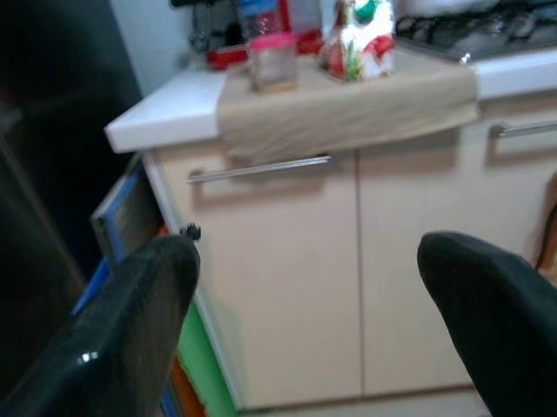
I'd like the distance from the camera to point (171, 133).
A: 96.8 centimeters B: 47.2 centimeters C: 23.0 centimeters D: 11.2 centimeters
B: 47.2 centimeters

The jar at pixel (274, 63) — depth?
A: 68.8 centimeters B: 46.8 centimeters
B: 46.8 centimeters

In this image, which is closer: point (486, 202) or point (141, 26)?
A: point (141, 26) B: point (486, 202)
B: point (486, 202)

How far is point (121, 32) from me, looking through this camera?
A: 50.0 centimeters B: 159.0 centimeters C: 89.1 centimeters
C: 89.1 centimeters

